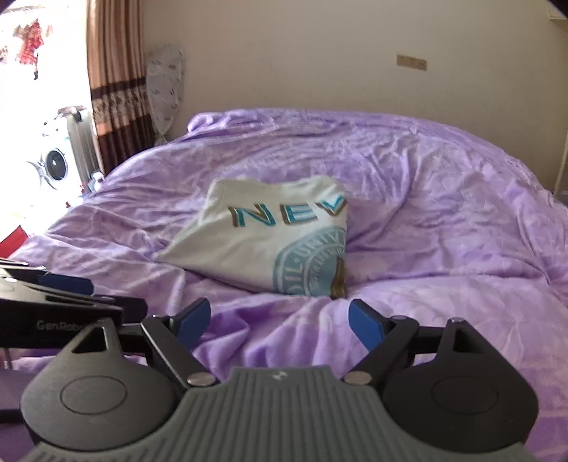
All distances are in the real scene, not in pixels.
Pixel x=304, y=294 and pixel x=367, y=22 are 208cm apart.
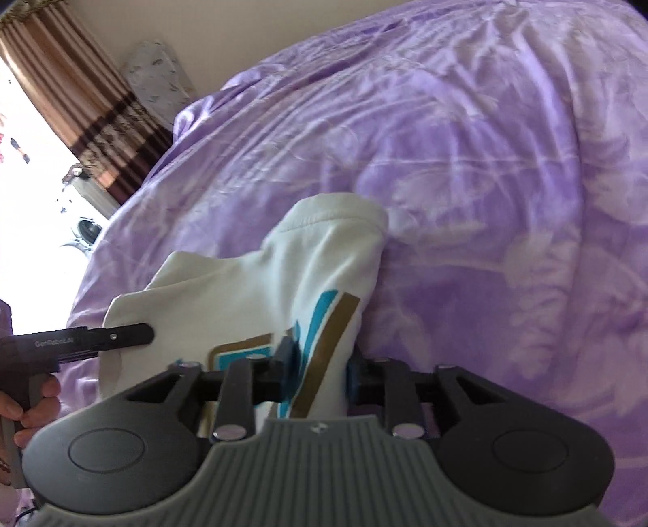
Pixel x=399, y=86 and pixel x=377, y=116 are 7cm apart.
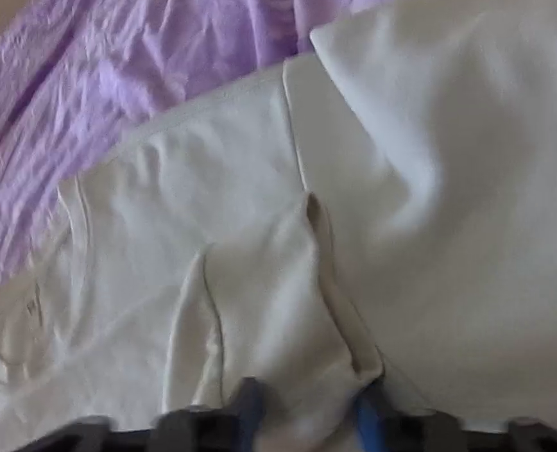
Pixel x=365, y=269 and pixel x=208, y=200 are 10cm apart.
